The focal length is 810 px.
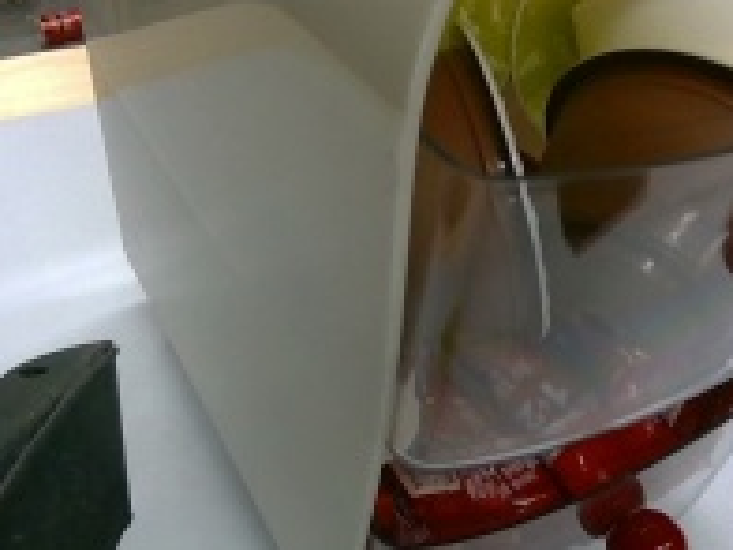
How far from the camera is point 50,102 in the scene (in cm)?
40.2

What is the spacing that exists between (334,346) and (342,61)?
4.2cm

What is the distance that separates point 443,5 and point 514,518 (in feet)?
0.34

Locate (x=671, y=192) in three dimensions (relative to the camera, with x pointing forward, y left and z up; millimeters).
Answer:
(102, -38, 10)

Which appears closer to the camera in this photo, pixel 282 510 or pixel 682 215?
pixel 682 215

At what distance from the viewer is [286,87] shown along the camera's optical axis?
0.317 ft

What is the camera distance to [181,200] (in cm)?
18.6

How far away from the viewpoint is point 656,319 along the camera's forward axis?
0.398 ft

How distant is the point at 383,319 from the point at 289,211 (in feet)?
0.09

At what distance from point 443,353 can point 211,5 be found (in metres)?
0.06

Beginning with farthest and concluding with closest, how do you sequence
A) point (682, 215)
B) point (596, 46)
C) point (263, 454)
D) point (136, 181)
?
point (136, 181), point (263, 454), point (596, 46), point (682, 215)

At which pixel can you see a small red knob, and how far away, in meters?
(645, 548), 0.169 meters

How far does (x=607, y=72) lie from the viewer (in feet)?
0.43

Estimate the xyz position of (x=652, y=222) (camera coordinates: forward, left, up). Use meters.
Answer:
(0.105, -0.037, 0.007)

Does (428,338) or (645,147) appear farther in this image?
(645,147)

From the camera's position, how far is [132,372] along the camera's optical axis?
0.879ft

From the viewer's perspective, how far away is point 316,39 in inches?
3.40

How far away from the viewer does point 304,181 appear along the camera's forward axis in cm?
10.0
